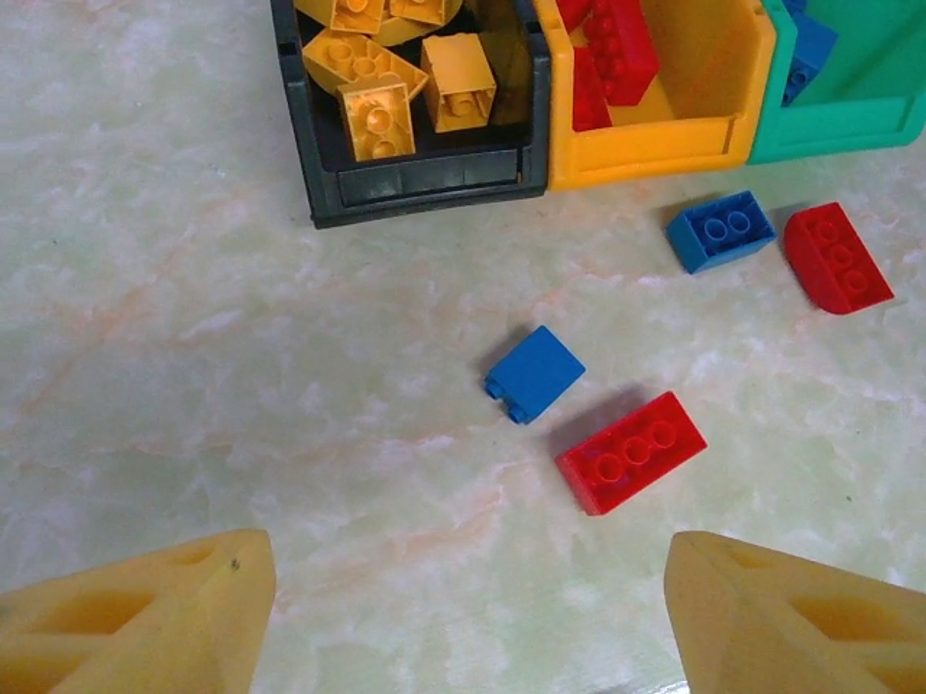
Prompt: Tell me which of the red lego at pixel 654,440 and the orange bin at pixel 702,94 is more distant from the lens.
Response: orange bin

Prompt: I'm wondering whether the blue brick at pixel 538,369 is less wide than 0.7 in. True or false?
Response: False

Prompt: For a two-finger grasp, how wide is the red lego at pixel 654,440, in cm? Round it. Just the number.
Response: 3

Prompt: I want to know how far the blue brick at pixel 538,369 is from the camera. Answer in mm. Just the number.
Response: 278

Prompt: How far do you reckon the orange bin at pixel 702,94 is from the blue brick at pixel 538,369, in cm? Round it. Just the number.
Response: 20

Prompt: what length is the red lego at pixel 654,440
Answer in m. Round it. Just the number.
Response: 0.07

